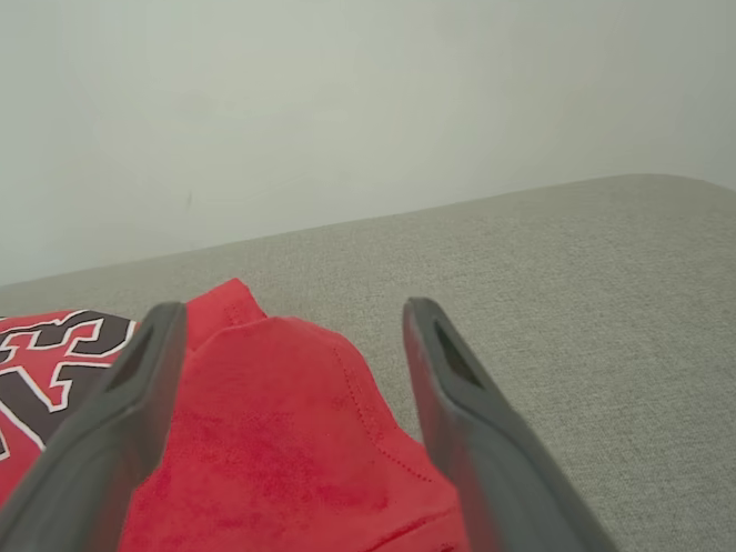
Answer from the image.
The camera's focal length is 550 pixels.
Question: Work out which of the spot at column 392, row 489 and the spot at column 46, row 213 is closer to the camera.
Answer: The spot at column 392, row 489.

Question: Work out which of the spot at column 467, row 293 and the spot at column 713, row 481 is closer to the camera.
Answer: The spot at column 713, row 481.

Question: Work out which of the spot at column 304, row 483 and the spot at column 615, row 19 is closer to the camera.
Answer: The spot at column 304, row 483.

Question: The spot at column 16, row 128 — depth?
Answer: 56.1 cm.

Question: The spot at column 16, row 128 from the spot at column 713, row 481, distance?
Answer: 66.6 cm.

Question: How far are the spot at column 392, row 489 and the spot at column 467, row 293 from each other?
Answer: 16.9 cm.

